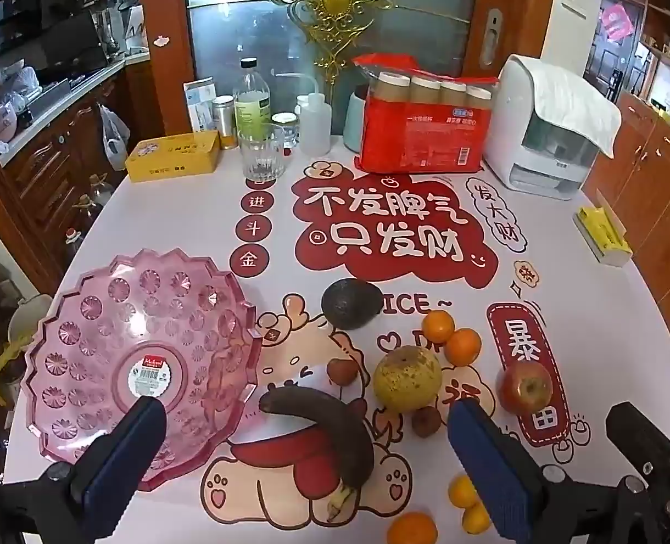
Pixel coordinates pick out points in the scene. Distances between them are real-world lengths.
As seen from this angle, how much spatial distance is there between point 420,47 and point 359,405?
2.347ft

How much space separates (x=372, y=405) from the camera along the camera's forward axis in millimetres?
334

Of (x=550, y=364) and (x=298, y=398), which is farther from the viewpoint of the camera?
(x=550, y=364)

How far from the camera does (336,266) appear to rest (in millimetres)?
460

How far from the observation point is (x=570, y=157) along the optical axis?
58.1 cm

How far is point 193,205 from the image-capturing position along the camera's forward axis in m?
0.53

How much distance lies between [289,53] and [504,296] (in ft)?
2.08

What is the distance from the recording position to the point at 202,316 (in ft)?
1.16

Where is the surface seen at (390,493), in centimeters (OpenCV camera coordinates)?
(5.9, 21.1, 27.3)

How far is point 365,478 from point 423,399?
3.65 inches

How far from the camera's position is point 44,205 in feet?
3.31

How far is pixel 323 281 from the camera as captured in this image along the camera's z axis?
1.446ft

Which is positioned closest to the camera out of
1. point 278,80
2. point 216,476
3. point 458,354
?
point 216,476

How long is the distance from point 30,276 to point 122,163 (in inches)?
33.51

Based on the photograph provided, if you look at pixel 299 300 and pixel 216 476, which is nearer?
pixel 216 476

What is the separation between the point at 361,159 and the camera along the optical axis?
0.61 metres

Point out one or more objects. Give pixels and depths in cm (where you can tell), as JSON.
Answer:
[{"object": "table", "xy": [607, 328]}, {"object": "dark avocado", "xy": [352, 303], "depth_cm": 36.5}, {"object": "red apple", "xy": [525, 387], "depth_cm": 31.0}, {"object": "fruit bowl", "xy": [140, 366], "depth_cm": 32.8}, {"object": "brown old banana", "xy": [355, 439], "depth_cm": 28.4}, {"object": "spotty yellow pear", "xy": [407, 379], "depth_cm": 30.0}]

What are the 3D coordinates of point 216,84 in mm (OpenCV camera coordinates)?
(-249, -426, 637)
